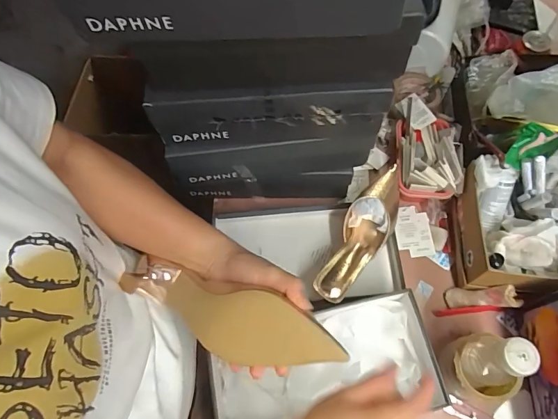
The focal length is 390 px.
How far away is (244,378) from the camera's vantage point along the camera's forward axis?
1.854 feet

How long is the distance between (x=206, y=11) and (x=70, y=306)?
0.837 ft

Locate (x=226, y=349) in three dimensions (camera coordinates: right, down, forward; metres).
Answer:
(-0.050, 0.134, 0.379)

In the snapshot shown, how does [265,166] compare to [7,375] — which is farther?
[265,166]

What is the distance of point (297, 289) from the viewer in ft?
1.251

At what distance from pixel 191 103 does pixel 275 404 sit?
427 mm

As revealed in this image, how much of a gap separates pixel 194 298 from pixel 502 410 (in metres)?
0.471

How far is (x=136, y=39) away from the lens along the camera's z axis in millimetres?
371

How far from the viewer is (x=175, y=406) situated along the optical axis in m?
0.411

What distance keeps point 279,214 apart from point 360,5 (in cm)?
40.1

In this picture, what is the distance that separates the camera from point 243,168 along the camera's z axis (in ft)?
1.967

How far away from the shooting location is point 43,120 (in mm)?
336

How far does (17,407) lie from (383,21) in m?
0.386

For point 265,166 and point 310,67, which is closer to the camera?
point 310,67

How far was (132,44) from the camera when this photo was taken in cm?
38.1

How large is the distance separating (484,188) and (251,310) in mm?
414

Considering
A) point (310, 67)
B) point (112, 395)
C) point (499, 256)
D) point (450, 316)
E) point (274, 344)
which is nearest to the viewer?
point (112, 395)

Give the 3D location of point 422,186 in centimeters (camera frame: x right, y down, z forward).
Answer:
(23.9, -3.7, 63.2)

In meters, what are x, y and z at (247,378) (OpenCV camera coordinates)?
(-0.045, 0.244, 0.565)

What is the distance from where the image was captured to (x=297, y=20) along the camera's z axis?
350mm

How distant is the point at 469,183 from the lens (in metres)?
0.607

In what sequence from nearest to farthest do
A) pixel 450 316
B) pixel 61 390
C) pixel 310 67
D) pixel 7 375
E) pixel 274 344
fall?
pixel 7 375
pixel 61 390
pixel 274 344
pixel 310 67
pixel 450 316

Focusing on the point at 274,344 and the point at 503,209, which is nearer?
the point at 274,344
